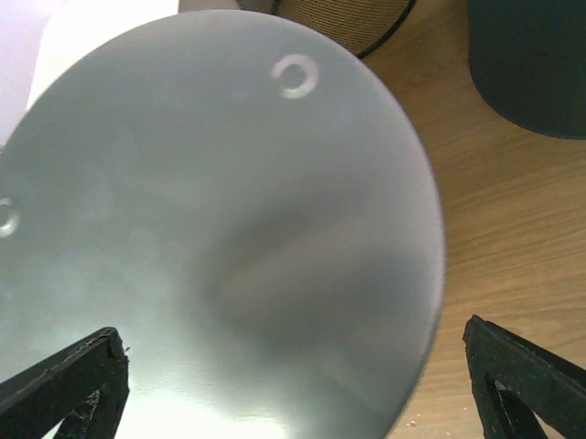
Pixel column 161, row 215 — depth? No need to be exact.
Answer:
13cm
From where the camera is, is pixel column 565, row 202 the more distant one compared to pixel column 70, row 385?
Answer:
yes
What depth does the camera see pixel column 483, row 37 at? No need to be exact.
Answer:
29cm
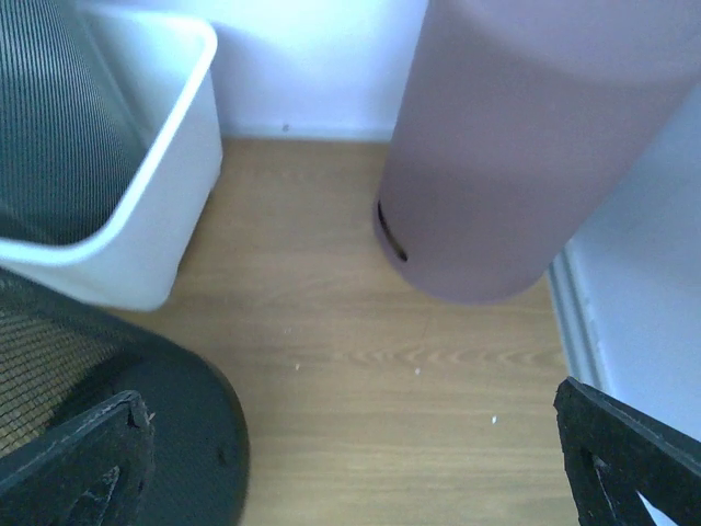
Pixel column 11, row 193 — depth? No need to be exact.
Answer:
35cm
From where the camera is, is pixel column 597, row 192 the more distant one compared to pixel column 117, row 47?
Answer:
no
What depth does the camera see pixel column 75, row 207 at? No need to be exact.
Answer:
39cm
